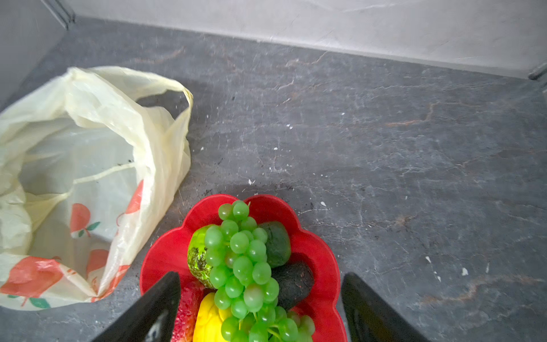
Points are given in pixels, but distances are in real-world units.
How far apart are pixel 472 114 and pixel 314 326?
456 millimetres

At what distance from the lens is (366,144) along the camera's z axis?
351 mm

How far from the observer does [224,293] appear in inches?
7.62

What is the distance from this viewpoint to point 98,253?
0.30m

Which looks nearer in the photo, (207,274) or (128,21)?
(207,274)

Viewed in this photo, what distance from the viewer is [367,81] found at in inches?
15.95

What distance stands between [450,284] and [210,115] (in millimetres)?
463

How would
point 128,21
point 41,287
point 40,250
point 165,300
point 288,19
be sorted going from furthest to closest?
point 128,21 → point 288,19 → point 40,250 → point 41,287 → point 165,300

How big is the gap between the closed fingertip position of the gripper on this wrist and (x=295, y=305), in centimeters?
18.2

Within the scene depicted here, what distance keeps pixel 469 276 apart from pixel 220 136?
43.5 cm

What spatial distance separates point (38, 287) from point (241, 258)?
232 millimetres

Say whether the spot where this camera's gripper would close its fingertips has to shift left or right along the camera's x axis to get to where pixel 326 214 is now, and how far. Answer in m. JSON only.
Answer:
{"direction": "right", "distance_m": 0.105}

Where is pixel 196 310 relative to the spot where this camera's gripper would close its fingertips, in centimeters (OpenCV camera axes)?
(-7.8, 10.8, 13.8)

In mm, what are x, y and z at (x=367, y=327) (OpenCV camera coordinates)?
(41, 56, 73)

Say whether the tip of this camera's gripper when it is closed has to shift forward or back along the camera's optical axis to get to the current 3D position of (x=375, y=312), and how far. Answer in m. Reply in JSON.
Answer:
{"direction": "back", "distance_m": 0.028}

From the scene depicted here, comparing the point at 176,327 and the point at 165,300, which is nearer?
the point at 165,300

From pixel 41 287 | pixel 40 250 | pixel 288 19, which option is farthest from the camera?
pixel 288 19

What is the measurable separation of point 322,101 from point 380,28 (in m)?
0.20

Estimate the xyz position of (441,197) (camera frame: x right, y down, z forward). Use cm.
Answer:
(29.3, 4.0, 31.1)

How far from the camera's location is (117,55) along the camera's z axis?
468mm

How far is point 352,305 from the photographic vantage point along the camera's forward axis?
8.3 centimetres

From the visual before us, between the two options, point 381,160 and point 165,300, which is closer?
point 165,300

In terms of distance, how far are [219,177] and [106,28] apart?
1.732 feet

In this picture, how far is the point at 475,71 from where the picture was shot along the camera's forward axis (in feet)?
1.32

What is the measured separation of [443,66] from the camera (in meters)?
0.41

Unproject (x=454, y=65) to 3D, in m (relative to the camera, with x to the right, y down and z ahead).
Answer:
(0.415, -0.211, 0.412)

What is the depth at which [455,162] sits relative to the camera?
332 millimetres
